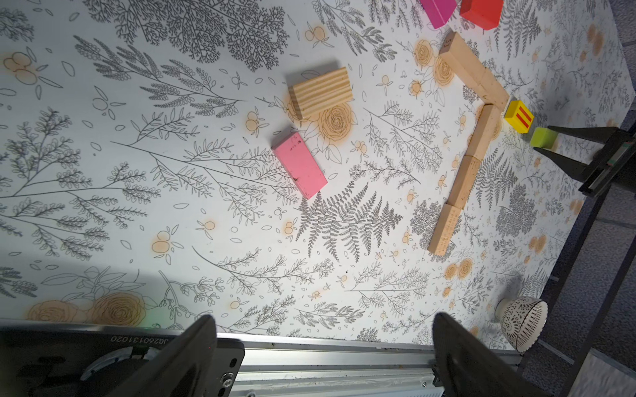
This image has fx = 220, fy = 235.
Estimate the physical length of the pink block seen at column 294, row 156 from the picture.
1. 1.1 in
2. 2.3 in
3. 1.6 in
2
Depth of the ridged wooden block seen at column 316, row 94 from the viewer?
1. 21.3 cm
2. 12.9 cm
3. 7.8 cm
1
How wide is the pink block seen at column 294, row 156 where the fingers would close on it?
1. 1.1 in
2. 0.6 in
1
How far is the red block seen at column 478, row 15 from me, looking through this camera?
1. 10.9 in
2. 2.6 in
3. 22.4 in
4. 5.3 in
1
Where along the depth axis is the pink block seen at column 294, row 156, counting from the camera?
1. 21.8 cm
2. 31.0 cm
1
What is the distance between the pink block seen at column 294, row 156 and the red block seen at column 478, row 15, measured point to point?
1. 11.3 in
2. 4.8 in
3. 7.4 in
1
